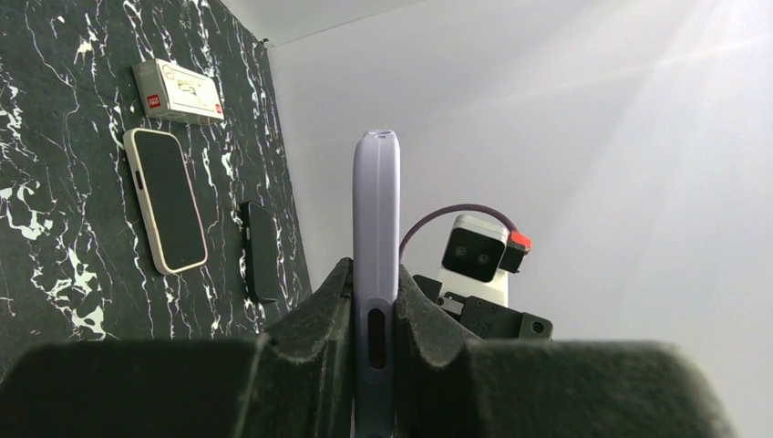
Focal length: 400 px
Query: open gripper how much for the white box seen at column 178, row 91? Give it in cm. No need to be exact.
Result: ~6 cm
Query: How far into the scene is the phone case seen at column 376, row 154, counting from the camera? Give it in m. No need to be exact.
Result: ~0.10 m
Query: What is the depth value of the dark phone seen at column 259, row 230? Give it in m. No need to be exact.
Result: ~0.60 m
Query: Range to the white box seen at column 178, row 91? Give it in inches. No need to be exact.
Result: ~17 in
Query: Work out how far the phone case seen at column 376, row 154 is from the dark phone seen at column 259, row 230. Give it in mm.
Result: ~536 mm
